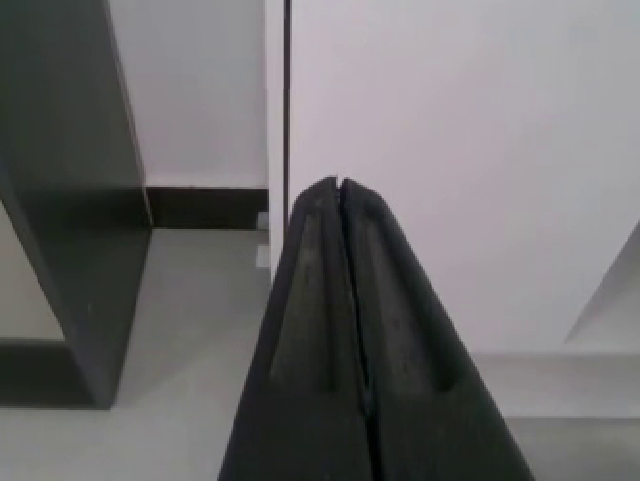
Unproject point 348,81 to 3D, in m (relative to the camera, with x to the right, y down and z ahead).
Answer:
(0.015, -0.082, 0.329)

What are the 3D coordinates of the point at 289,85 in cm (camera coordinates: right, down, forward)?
(-1.6, -8.2, 33.2)

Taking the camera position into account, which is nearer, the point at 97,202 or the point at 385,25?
the point at 385,25

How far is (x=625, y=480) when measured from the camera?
0.648 meters

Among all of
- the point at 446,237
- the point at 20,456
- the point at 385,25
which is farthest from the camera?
the point at 20,456

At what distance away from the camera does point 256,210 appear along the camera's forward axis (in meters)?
0.789

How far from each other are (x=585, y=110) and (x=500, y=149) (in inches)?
1.90

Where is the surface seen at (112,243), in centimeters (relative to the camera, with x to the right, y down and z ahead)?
(-20.7, 0.3, 62.1)

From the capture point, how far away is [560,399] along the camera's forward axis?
0.670 meters

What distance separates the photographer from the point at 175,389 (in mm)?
661

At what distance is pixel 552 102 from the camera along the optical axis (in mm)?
345

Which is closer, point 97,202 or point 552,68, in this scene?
point 552,68

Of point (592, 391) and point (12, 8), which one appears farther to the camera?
point (592, 391)

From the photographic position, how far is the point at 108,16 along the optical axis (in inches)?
22.13

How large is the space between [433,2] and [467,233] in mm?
175

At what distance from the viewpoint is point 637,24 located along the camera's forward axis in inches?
12.19

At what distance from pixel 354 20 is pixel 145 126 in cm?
42.1

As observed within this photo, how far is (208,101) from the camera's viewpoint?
647mm

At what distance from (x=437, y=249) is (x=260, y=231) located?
401mm

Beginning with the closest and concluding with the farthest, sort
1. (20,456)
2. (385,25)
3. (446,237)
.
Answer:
(385,25) < (446,237) < (20,456)

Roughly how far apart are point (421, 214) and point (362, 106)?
97mm

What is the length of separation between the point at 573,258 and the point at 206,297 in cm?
42.4

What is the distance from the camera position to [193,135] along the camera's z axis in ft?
2.240
